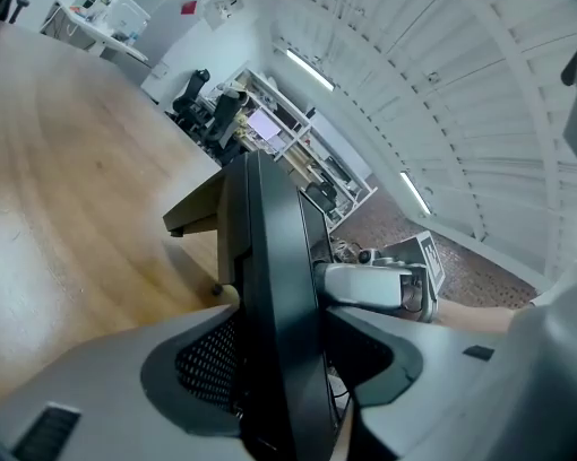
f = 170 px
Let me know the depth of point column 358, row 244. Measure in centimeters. 491.5 cm
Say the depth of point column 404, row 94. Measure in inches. 64.6 in
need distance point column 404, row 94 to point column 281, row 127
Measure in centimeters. 212.9 cm
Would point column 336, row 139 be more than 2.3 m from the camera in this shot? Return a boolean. true
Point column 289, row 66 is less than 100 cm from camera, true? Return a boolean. false
